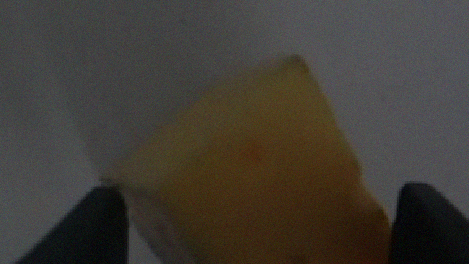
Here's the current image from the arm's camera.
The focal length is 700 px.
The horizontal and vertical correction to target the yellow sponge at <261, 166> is 0 mm to the left and 14 mm up.
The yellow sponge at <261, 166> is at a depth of 114 mm.
